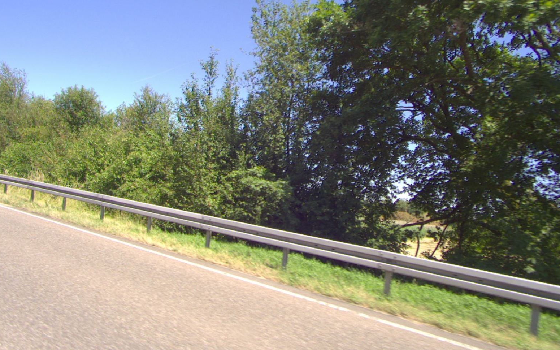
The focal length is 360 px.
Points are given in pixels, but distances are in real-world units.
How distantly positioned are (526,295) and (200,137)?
9.14 m

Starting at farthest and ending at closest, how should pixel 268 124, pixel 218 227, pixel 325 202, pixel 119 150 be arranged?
pixel 119 150, pixel 268 124, pixel 325 202, pixel 218 227

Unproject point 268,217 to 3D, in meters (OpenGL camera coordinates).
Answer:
(-0.35, -1.15, -10.02)

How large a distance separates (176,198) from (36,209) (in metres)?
4.19

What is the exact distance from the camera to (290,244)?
6776mm

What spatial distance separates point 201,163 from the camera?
37.1 ft

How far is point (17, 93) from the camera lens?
91.2 feet

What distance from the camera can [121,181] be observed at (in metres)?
13.6

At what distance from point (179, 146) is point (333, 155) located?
22.9 ft

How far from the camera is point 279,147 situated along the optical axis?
1137 centimetres

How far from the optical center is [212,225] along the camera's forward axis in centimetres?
778

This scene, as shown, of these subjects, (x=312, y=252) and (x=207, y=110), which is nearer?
(x=312, y=252)

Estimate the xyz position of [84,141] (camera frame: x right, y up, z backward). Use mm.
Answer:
(-9159, 1485, -16608)

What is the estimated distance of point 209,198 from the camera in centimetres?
1112

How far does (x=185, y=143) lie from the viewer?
1358 centimetres

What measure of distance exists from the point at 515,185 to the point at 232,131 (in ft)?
28.6

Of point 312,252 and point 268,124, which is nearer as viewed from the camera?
point 312,252

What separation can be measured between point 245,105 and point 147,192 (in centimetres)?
434

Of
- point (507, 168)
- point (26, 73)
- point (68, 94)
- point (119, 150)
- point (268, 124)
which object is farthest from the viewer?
point (26, 73)

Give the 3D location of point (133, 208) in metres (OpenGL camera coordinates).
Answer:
(-3.82, -0.84, -9.20)

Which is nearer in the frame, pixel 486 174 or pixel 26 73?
pixel 486 174

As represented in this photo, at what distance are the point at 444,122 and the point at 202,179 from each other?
793 cm

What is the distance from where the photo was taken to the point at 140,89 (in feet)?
58.0
